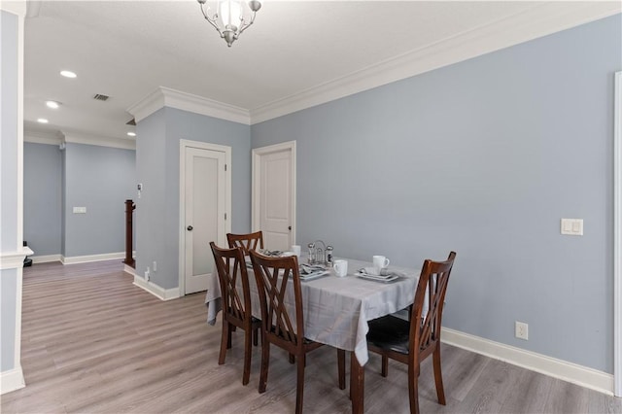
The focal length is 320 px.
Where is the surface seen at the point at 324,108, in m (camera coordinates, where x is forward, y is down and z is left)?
(3.95, -1.22, -0.16)

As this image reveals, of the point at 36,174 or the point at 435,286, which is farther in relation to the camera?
the point at 36,174

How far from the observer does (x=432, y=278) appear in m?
1.77

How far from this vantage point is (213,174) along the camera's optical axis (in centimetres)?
466

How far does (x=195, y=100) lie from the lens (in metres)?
4.32

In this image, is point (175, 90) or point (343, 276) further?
point (175, 90)

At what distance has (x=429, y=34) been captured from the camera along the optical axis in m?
2.70

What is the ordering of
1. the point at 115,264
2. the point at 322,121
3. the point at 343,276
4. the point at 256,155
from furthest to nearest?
1. the point at 115,264
2. the point at 256,155
3. the point at 322,121
4. the point at 343,276

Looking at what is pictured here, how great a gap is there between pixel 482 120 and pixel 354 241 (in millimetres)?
1735

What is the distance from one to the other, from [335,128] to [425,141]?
116 cm

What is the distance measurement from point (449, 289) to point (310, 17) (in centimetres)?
256

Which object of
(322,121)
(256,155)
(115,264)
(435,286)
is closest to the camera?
(435,286)

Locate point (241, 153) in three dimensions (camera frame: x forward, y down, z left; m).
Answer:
(4.96, -0.84, 1.08)

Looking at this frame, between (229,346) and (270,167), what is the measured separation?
273cm

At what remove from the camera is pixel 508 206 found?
2.51m

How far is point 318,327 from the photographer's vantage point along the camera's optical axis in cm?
186

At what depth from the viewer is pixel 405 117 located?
10.3 feet

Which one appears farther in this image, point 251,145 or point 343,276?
point 251,145

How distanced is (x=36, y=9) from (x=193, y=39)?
1.08 metres

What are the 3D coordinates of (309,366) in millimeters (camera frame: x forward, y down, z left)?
(2457, 1234, 11)

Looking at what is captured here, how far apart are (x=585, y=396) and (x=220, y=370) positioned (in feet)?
8.11

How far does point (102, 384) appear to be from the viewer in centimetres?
218

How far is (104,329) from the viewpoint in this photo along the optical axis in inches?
123
